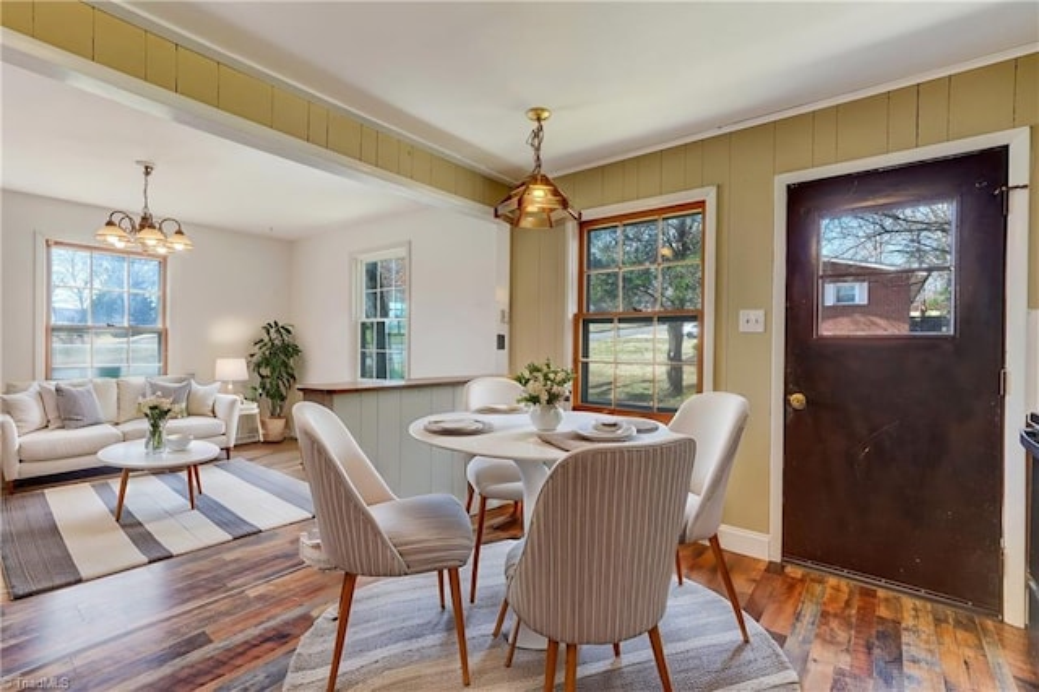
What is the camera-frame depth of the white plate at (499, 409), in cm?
252.9
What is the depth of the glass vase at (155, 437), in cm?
347.9
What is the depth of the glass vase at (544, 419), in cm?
202.5
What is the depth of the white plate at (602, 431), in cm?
182.0
